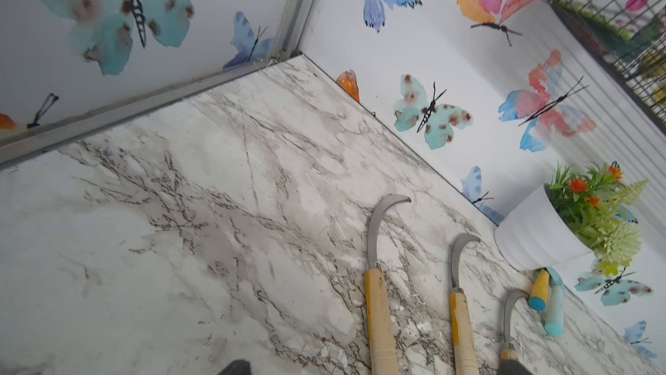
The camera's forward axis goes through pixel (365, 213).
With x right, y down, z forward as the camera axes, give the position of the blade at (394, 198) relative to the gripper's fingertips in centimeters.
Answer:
[3.5, -7.9, 29.0]
